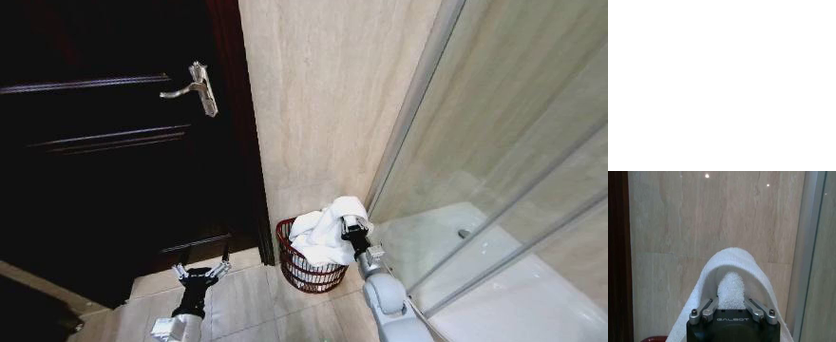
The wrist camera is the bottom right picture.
depth at pixel x=757, y=306 (cm): 14.4
the towel at pixel x=731, y=263 to pixel x=744, y=273 straight line (cm): 2.2
distance between pixel x=635, y=268 and pixel x=757, y=232 (cm): 37.9
depth order pixel x=757, y=232 vs the towel at pixel x=731, y=263 - farther: pixel x=757, y=232
pixel x=744, y=273 camera distance (cm): 16.5
distance from camera to pixel x=635, y=268 (cm): 33.9
